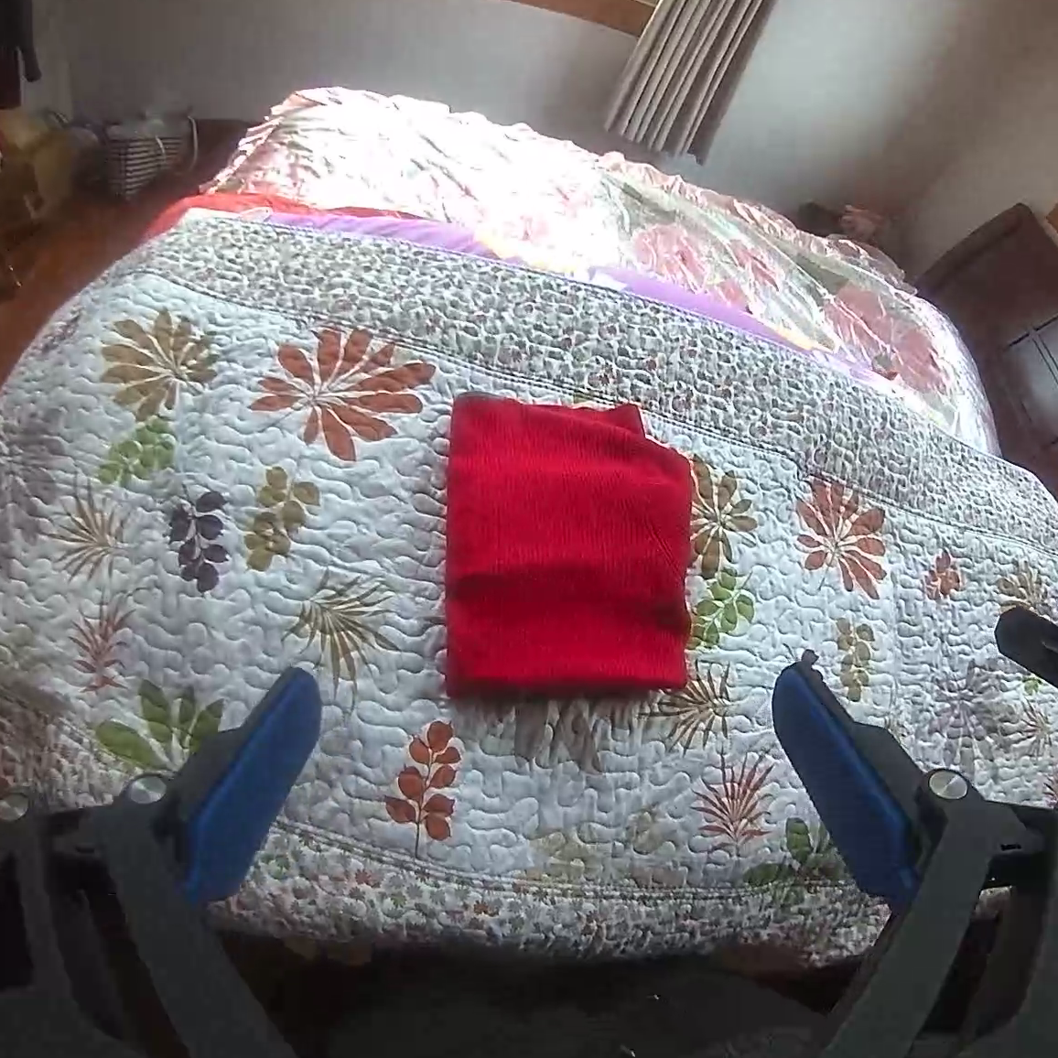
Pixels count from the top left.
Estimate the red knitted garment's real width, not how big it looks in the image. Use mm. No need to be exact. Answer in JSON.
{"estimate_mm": 231}
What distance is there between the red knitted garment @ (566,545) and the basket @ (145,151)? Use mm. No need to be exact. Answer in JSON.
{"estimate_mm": 2239}
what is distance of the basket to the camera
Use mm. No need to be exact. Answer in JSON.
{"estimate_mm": 1379}
